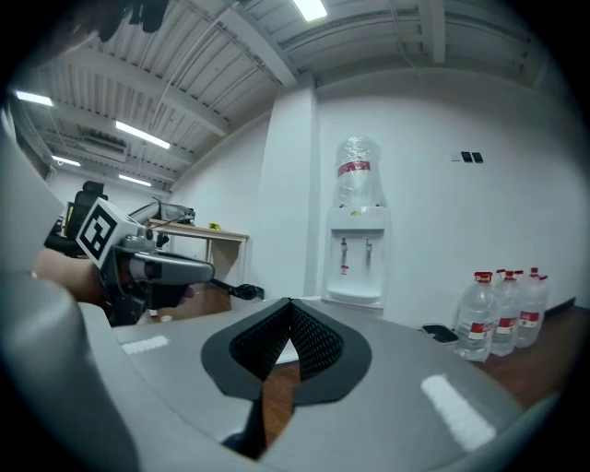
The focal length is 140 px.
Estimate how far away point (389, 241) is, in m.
0.535
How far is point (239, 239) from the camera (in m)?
1.499
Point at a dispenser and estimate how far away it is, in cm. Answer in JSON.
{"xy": [358, 249], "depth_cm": 62.0}
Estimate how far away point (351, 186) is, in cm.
68.6
